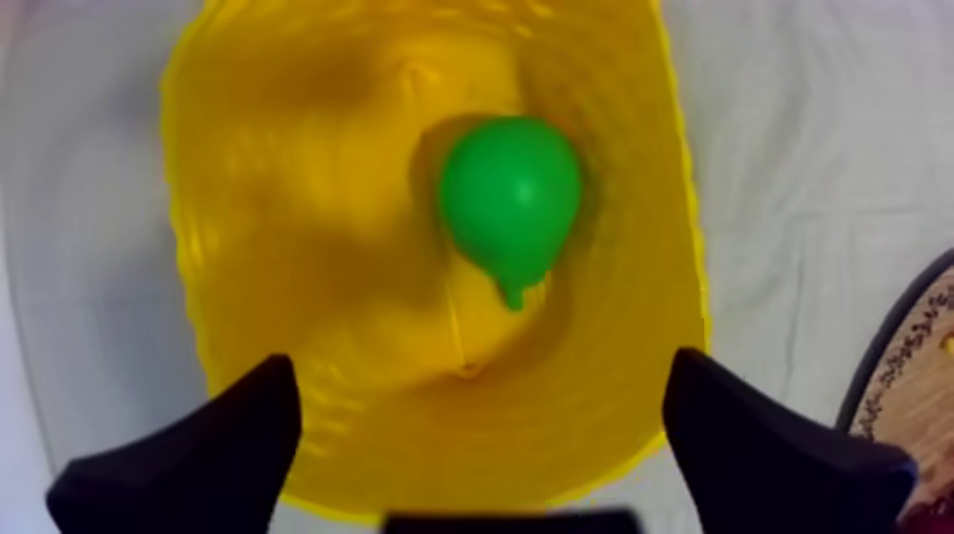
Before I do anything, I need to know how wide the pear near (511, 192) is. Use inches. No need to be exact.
3
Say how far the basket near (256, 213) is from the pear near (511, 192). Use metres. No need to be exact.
0.11
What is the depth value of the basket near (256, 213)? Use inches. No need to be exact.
9
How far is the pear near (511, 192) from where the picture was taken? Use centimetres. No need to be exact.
23
